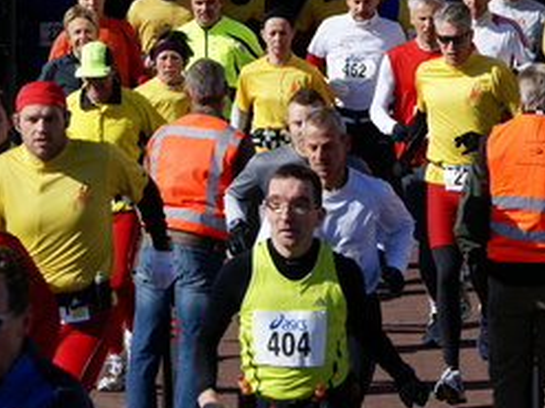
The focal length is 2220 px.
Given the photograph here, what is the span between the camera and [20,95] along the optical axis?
8734 millimetres

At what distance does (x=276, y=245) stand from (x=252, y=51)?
20.1 ft

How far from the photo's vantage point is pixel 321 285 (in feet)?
23.9

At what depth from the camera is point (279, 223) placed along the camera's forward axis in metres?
7.12

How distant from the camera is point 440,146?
11.7 metres

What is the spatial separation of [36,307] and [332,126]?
2.08m

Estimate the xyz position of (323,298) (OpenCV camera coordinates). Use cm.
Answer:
(16, 31, 725)

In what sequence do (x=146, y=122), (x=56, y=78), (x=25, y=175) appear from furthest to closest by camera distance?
(x=56, y=78), (x=146, y=122), (x=25, y=175)

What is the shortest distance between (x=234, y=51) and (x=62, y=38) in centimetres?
104

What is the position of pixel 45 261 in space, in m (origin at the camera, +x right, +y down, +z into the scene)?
(-0.87, 0.22, 8.52)

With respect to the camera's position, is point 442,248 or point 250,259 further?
point 442,248

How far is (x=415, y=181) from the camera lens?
491 inches

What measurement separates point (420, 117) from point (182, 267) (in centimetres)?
233

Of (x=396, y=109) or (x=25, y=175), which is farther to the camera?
(x=396, y=109)

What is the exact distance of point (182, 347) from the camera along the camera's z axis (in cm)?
1011

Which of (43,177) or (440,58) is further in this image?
(440,58)

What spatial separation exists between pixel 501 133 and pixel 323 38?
4.97 metres

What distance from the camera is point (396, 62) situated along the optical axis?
1255 centimetres

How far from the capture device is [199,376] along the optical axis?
24.1ft

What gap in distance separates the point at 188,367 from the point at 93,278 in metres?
1.43

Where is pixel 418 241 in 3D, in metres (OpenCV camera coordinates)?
(0.86, 0.22, 13.15)

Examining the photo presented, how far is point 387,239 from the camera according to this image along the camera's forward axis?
8890mm

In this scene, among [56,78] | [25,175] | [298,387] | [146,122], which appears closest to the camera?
[298,387]
